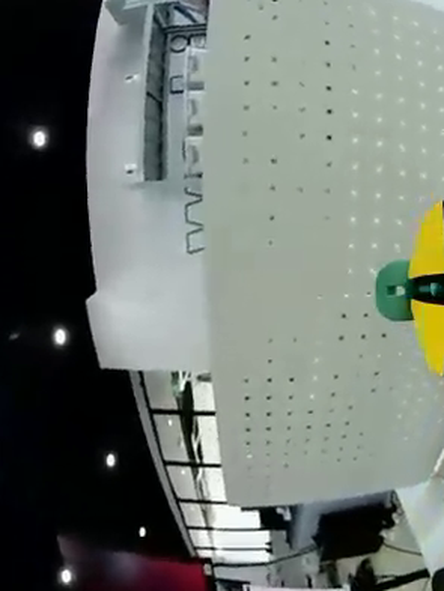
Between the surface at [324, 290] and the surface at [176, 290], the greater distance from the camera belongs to the surface at [176, 290].
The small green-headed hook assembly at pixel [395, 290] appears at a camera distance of 11.8 cm.
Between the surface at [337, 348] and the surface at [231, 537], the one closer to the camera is the surface at [337, 348].
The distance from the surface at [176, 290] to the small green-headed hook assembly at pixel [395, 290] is 275.9 cm.
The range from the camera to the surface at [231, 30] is 22.6 cm.
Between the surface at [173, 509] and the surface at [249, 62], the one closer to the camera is the surface at [249, 62].
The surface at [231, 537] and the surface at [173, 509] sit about 109.2 cm from each other.
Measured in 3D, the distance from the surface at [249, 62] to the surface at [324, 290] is 23.8 cm.
